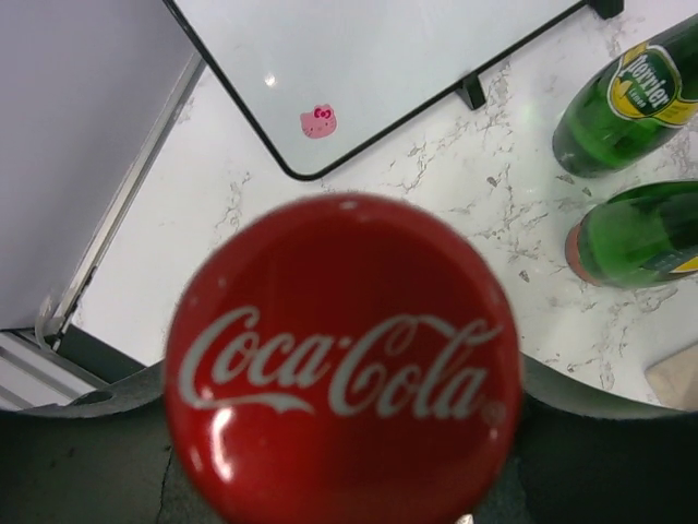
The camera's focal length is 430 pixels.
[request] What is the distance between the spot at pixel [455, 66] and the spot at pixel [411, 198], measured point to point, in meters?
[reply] 0.112
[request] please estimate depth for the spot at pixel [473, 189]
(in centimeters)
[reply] 37.0
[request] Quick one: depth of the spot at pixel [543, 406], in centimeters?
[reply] 6.6
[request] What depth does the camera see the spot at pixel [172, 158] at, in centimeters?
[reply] 39.9
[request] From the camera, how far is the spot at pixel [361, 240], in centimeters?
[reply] 6.7
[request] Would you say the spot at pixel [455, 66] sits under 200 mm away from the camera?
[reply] Nope
